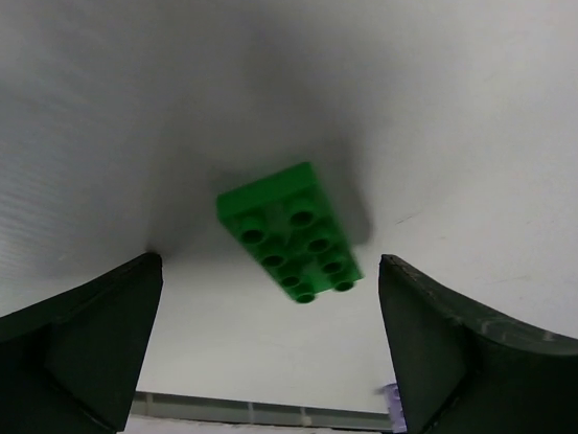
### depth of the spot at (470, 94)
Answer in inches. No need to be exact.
4in

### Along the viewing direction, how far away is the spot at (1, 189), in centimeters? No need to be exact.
11cm

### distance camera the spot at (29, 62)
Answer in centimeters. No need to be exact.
9cm

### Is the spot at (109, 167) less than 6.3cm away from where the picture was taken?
no

